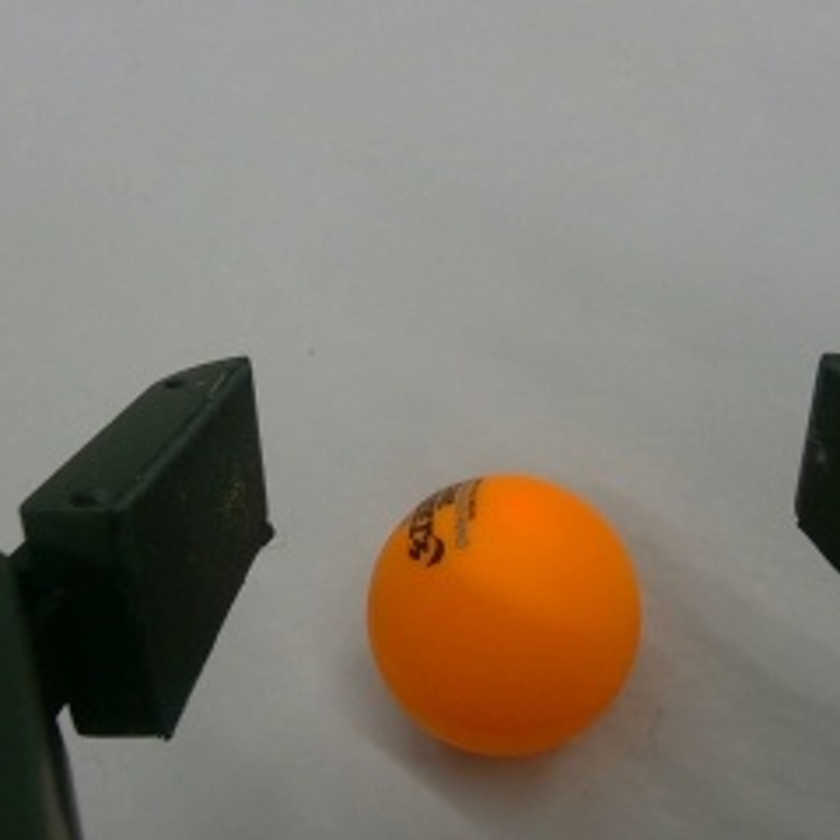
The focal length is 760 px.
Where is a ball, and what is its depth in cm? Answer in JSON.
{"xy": [502, 600], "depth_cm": 10.1}
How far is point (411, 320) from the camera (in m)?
0.172
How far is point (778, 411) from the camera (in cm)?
15.1
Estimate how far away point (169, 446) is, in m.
0.080
